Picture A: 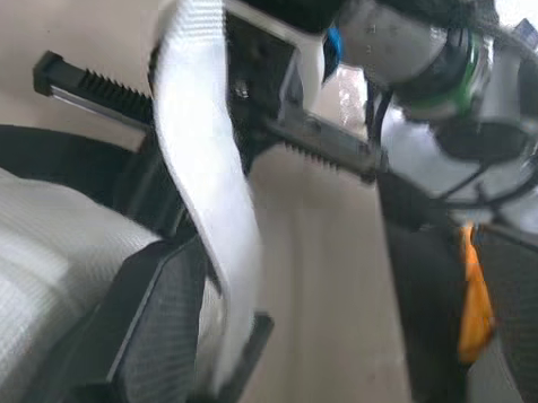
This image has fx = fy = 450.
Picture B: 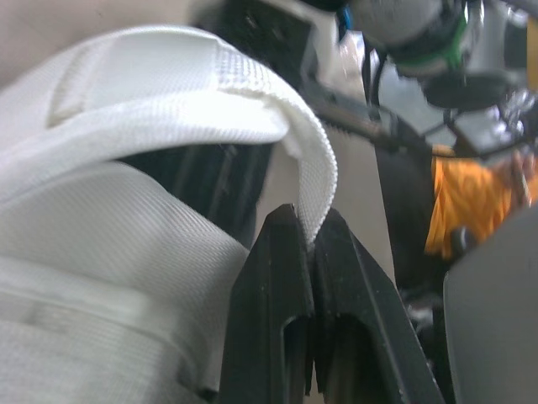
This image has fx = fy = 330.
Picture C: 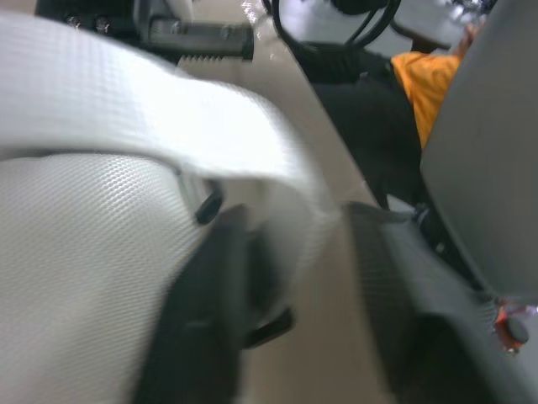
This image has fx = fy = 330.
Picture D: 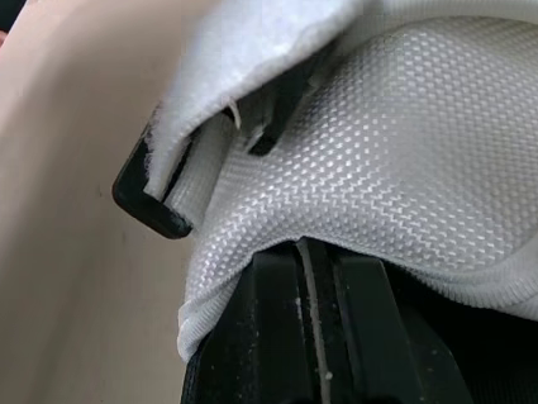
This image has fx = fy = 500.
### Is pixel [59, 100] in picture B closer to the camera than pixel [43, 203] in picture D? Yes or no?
Yes.

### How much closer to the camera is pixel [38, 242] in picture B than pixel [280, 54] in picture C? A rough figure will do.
246 mm.

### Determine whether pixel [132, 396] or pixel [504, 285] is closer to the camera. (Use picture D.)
Pixel [504, 285].

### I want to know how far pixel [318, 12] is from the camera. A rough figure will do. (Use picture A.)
138 mm.

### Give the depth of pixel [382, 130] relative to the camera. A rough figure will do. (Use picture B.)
133 mm.

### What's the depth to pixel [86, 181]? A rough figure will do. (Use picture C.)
85 mm.

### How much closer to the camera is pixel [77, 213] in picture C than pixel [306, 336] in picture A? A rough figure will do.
124 mm.

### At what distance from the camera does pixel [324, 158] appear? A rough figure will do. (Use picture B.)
75 mm.

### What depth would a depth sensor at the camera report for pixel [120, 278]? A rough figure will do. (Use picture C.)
82 mm.

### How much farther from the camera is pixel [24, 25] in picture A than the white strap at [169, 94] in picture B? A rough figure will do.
155 mm.

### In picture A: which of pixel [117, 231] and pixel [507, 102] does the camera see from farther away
Pixel [507, 102].

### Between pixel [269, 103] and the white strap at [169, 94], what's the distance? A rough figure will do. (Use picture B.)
21 mm.

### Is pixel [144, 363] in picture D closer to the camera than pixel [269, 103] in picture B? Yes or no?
No.

